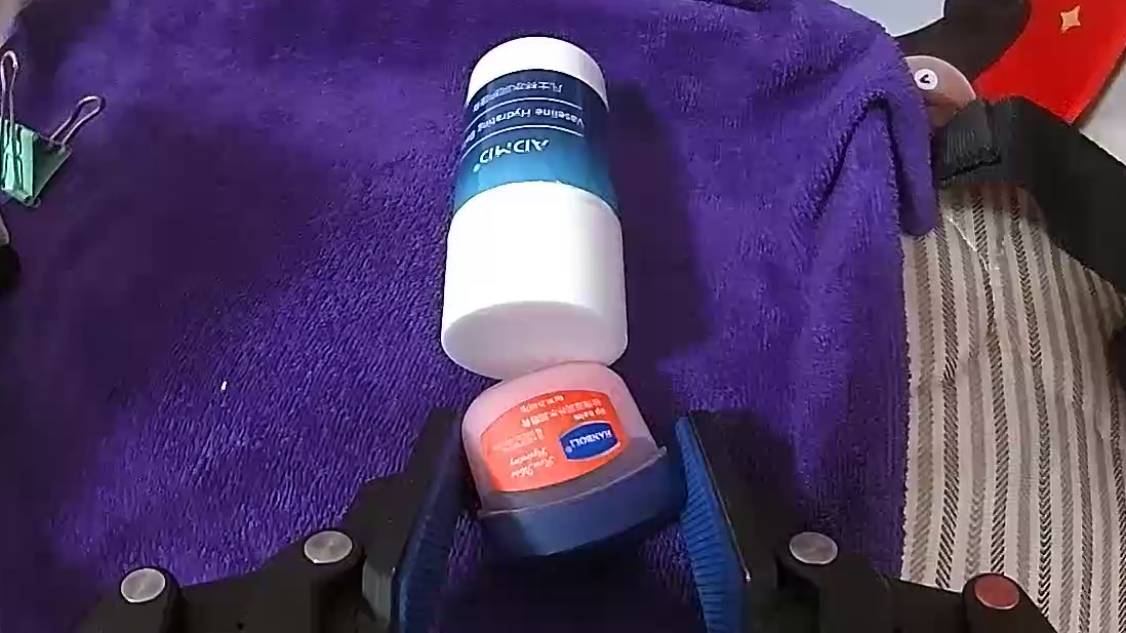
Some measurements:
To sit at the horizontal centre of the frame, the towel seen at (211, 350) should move right.
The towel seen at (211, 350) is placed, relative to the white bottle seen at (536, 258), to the left in this shot.
